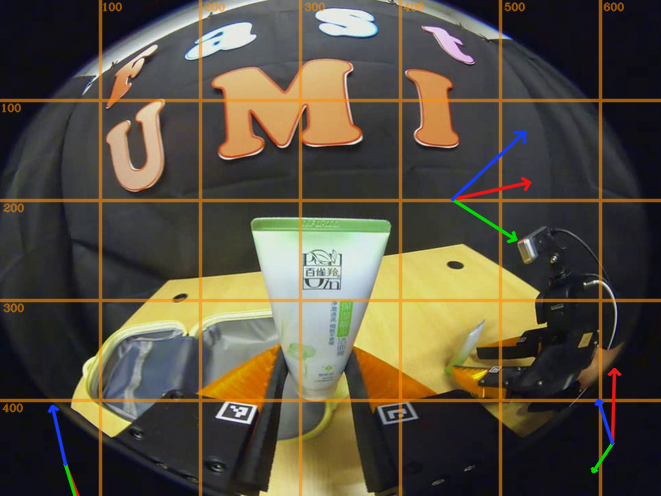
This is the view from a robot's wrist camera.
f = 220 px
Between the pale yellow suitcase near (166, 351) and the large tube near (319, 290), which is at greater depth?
pale yellow suitcase

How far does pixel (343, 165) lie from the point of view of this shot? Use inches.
21.7

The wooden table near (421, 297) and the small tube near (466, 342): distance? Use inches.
8.9

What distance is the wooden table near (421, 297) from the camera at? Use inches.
18.4

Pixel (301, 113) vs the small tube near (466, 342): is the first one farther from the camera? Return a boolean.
True

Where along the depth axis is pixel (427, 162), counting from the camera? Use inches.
22.1

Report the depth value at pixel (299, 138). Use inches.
19.7

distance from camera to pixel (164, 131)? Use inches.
16.3

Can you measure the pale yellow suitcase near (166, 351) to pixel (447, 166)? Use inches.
35.6

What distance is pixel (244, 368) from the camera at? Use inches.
3.9

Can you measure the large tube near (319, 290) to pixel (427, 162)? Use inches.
25.4

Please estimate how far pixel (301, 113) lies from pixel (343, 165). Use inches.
7.8

